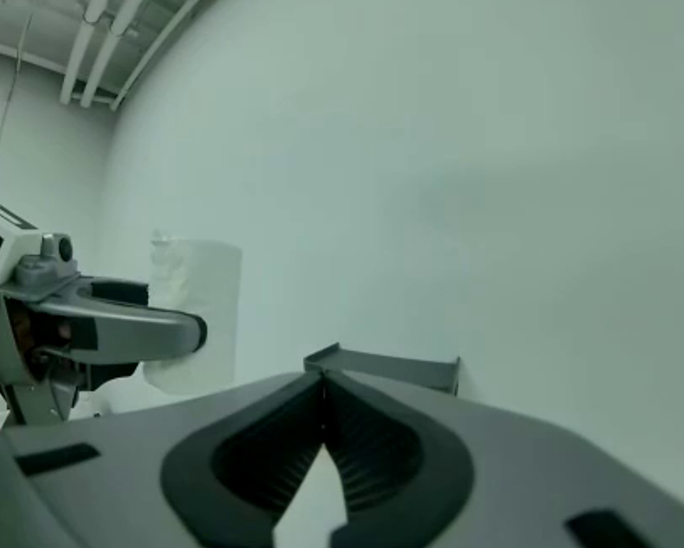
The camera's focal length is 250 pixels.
Estimate depth: the spot at pixel (292,140). 426 millimeters
How far is the spot at pixel (138,334) from me, looking through this camera? 113 millimeters
camera distance: the spot at pixel (440,417) less than the spot at pixel (265,26)? Reply YES or NO. YES
Can you tell me which is farther away, the spot at pixel (219,253) or the spot at pixel (255,290)? the spot at pixel (255,290)
What is the distance between the camera and the spot at pixel (165,63)? 892 millimeters
What's the as-the-crow-flies distance from the spot at pixel (255,290) to the spot at pixel (165,63)? 1427 millimeters
How far from the spot at pixel (219,253) is the spot at pixel (292,140)? 361 millimeters
What distance separates the spot at pixel (265,26) from the spot at pixel (440,417)? 875 millimeters
